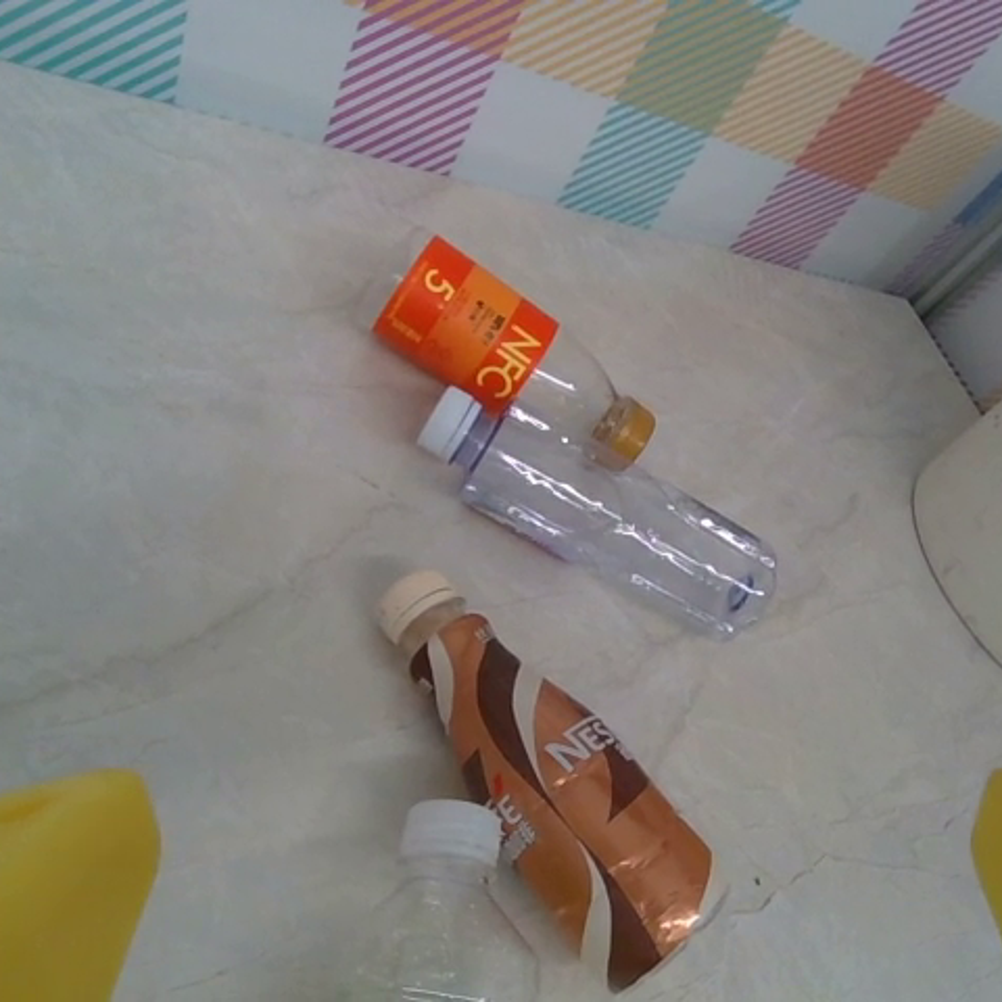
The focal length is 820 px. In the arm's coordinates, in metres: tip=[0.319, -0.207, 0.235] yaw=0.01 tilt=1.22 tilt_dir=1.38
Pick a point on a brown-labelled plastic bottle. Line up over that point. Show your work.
Brown-labelled plastic bottle: at (570, 783)
Spot straight below the gripper: below the picture
Error right in the picture ≈ 0.088 m
Error up in the picture ≈ 0.075 m
Picture right, in the arm's axes = (cos(yaw), sin(yaw)) = (cos(0.01), sin(0.01)) = (1.000, 0.010)
Picture up, in the arm's axes = (-sin(yaw), cos(yaw)) = (-0.010, 1.000)
Move = error right * picture right + error up * picture up = 0.088 * (1.000, 0.010) + 0.075 * (-0.010, 1.000) = (0.087, 0.076) m
Target = tip + move = (0.319, -0.207) + (0.087, 0.076) = (0.406, -0.131) m
Distance to move = sqrt(0.087^2 + 0.076^2) = 0.116 m
Lined up already (within 0.02 m)? 0.116 >= 0.02, so no
